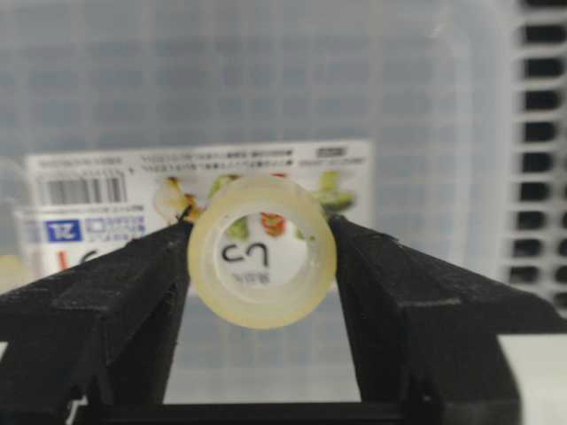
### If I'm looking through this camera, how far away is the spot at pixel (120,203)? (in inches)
7.4 inches

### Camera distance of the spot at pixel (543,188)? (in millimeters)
268 millimeters

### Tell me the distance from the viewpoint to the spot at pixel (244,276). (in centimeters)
19.5 centimeters

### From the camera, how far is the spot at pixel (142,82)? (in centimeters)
24.2 centimeters

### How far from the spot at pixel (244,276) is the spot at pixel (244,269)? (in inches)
0.1 inches

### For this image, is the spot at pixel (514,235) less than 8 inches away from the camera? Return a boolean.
false

